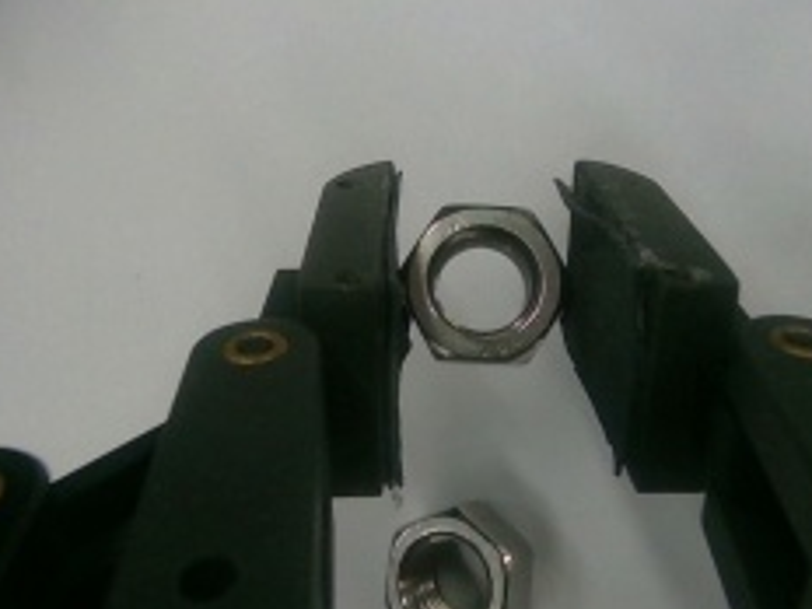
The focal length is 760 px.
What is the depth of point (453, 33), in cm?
15.0
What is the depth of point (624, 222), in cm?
8.6
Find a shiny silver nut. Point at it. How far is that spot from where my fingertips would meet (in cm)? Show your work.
Where the fingertips would meet: at (489, 288), depth ≈ 11.2 cm
Shiny silver nut: at (460, 586), depth ≈ 12.1 cm
Forward = object depth − fingertip depth = 12.1 − 11.2 = 0.9 cm
Right of the fingertips ≈ -0.4 cm
Down from the fingertips ≈ 4.8 cm
Distance = √(forward² + right² + down²) = √(0.9² + (-0.4)² + 4.8²) = 4.9 cm
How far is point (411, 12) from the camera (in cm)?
15.6
